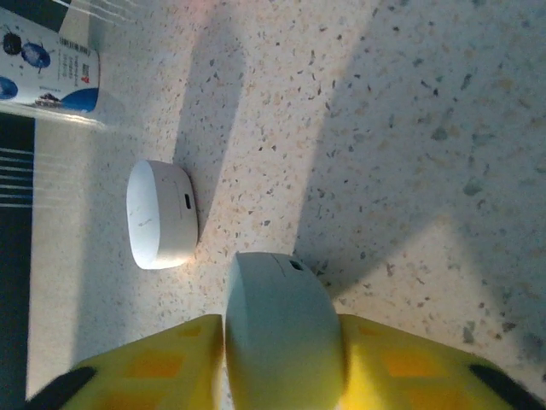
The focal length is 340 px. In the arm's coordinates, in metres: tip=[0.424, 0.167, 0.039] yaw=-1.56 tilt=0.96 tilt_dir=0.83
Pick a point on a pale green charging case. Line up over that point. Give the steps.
Pale green charging case: at (280, 329)
Going straight down, the gripper lands at: (279, 332)
Offset right in the image ≈ 0.012 m
Offset up in the image ≈ 0.005 m
Image right, in the arm's axes = (cos(yaw), sin(yaw)) = (cos(-1.56), sin(-1.56)) = (0.011, -1.000)
Image up, in the arm's axes = (-sin(yaw), cos(yaw)) = (1.000, 0.011)
Move = offset right * image right + offset up * image up = 0.012 * (0.011, -1.000) + 0.005 * (1.000, 0.011) = (0.005, -0.012) m
New position = tip + move = (0.424, 0.167) + (0.005, -0.012) = (0.429, 0.155) m
Distance to move = sqrt(0.005^2 + (-0.012)^2) = 0.013 m
Lined up to begin with (within 0.02 m)? 0.013 < 0.02, so yes
